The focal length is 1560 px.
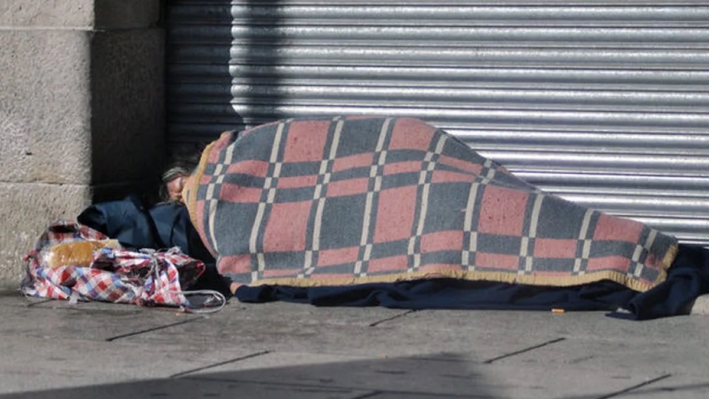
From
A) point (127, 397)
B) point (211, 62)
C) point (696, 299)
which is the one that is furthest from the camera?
point (211, 62)

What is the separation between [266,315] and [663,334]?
5.28ft

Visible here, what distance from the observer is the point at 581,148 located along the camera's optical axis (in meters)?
7.14

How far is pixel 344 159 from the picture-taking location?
6.95 m

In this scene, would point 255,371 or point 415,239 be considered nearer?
point 255,371

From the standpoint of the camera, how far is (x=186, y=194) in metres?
7.04

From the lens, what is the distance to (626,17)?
700cm

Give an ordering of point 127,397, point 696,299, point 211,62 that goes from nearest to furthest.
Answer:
point 127,397 → point 696,299 → point 211,62

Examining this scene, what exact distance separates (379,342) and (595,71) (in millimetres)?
1981

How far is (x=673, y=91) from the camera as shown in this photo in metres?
6.98

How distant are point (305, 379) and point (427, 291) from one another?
1.53 m

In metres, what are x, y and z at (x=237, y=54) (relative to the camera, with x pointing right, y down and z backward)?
(-0.57, -0.71, -7.61)

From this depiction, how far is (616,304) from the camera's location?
6.37 metres

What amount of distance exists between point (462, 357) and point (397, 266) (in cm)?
121

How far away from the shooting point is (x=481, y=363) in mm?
5316

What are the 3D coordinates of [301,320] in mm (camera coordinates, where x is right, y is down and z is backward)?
(-213, 488, -6273)

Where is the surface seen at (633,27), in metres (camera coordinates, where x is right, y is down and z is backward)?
(1.25, -0.77, -7.00)

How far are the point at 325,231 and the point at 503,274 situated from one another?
830mm

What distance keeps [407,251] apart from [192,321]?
977mm

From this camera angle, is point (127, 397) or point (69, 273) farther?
point (69, 273)

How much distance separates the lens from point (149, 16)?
7.55m

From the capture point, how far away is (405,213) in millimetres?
6719

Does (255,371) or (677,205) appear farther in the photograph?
(677,205)
